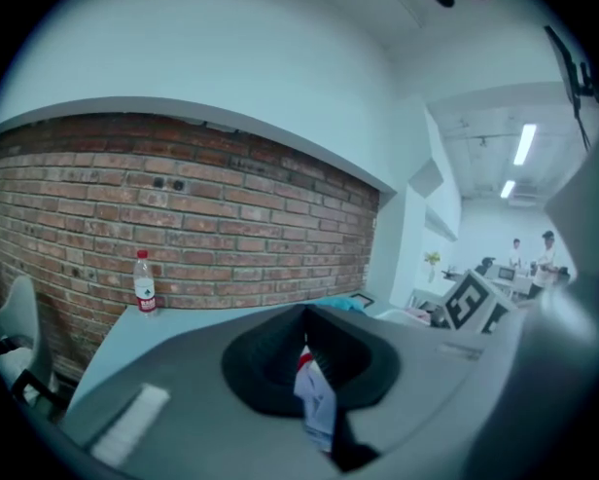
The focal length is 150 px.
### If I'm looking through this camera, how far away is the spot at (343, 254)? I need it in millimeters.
roughly 800 mm

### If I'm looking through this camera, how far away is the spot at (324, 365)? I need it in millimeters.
roughly 82 mm

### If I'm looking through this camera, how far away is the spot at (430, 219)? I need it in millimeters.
roughly 1504 mm

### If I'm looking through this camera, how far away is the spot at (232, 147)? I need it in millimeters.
roughly 451 mm

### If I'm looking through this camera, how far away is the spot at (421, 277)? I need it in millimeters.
roughly 1223 mm

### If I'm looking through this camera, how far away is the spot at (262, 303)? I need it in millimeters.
roughly 601 mm

